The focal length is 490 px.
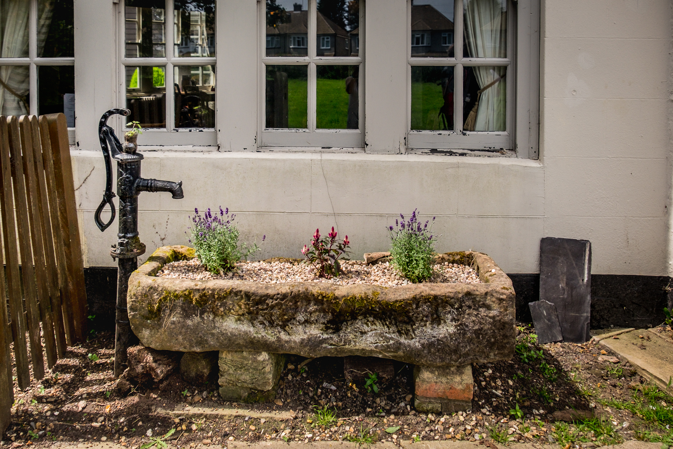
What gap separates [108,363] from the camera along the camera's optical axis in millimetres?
3428

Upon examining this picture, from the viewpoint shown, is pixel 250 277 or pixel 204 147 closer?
pixel 250 277

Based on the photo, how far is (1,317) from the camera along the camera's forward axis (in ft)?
8.46

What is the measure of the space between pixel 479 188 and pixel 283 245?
1608 mm

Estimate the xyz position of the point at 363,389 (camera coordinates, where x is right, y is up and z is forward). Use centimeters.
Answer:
(17, -104, 308)

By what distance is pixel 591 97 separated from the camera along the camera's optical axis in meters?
3.77

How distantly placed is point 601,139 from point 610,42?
0.73m

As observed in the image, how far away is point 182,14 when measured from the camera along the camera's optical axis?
401cm

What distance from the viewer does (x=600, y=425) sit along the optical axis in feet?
9.21

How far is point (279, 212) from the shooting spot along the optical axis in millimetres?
3898

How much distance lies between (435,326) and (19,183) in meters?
2.53

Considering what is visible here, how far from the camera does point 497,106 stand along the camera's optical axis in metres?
4.07

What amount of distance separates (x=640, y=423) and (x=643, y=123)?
2.22m

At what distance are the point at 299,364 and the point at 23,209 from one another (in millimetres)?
1916

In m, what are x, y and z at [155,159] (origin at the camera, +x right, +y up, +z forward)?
(-1.44, 0.51, 3.89)

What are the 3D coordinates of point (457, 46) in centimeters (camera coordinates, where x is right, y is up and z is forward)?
(98, 144, 398)

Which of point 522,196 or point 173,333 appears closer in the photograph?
point 173,333

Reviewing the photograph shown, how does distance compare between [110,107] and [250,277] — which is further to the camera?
[110,107]

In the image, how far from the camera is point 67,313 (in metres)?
3.24

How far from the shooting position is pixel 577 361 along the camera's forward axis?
353cm

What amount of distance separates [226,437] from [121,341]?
1.03 meters
